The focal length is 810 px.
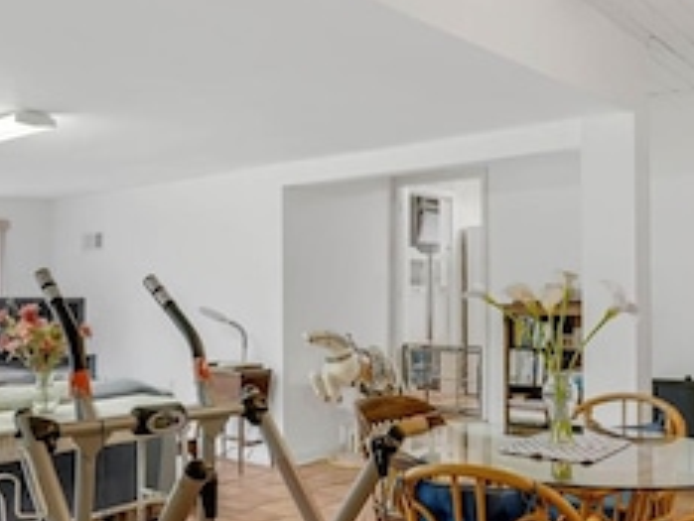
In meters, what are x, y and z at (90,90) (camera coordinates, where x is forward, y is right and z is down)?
(3.70, -1.20, -0.78)

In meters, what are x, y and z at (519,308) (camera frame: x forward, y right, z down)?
(3.06, 0.61, 0.19)

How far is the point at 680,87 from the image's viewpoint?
5.55 meters

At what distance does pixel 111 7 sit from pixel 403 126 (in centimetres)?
228

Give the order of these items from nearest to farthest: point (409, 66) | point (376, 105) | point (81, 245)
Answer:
point (409, 66), point (376, 105), point (81, 245)

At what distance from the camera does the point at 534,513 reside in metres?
2.10

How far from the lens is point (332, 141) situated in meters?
5.07

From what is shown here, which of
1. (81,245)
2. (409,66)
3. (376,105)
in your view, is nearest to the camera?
(409,66)

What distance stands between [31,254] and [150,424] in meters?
6.87

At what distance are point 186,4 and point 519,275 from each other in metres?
4.22

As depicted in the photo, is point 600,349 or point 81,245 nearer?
point 600,349

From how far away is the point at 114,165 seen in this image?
18.7ft

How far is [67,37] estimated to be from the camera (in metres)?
2.98

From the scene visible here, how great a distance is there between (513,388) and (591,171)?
98.9 inches

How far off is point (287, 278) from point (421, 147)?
1382 millimetres

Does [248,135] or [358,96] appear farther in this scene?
[248,135]

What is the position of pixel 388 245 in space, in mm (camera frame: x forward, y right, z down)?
(6780, 302, -103)

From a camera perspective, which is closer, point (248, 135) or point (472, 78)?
point (472, 78)

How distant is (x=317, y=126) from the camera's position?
463cm

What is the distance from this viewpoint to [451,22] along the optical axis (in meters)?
3.04

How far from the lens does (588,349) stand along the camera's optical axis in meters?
4.48

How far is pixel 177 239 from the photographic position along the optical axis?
6643mm

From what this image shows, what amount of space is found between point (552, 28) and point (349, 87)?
2.94 feet
